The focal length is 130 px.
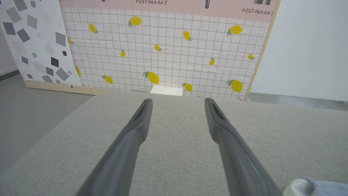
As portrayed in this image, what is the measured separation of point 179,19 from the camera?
0.768 metres

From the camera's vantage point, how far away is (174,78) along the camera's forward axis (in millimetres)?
950

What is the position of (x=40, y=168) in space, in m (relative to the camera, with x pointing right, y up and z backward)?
(-0.231, -0.132, -0.214)

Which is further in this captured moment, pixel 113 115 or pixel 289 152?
pixel 113 115

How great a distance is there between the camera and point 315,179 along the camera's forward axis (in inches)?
8.22

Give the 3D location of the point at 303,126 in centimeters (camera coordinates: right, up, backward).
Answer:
(34.5, -8.9, -33.5)

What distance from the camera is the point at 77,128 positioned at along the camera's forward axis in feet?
1.001

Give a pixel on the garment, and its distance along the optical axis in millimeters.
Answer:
[315,187], 163 millimeters

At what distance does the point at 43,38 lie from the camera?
2.896ft

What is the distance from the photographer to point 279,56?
3.229ft

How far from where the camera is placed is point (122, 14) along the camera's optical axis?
775 millimetres

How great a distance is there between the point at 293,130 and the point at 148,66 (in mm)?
817

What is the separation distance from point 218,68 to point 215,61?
0.153 ft

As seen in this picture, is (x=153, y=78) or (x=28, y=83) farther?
(x=28, y=83)

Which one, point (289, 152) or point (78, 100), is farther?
point (78, 100)

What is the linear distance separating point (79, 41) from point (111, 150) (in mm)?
1079

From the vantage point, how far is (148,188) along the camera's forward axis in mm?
194

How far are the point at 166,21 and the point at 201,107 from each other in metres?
0.618
